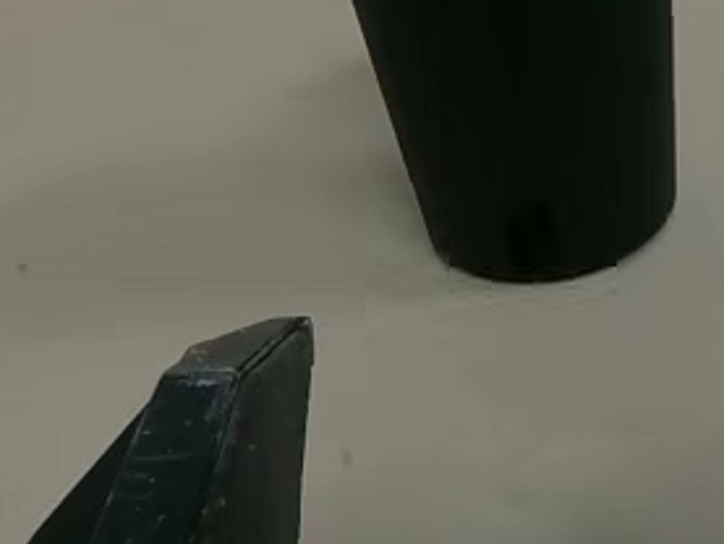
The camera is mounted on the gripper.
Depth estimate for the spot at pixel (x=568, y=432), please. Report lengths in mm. 179mm
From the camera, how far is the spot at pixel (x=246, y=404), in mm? 79mm
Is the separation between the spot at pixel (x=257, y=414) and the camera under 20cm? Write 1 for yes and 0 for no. 1
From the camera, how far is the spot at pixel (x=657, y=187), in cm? 21.5cm
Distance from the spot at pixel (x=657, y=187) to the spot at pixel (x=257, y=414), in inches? 6.1in
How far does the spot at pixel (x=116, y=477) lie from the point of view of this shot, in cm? 7.3cm
